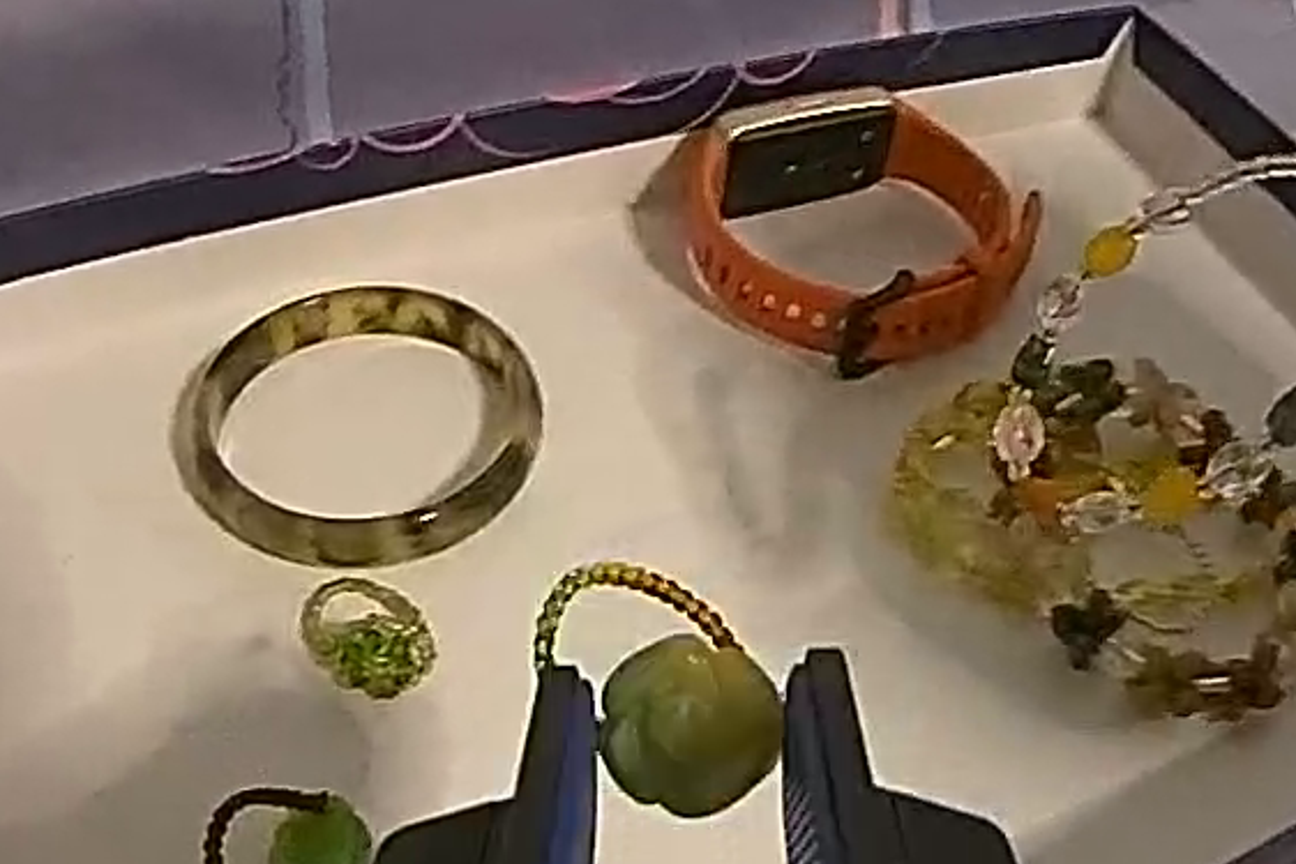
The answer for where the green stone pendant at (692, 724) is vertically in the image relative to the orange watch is down.
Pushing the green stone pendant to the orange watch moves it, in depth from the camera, farther
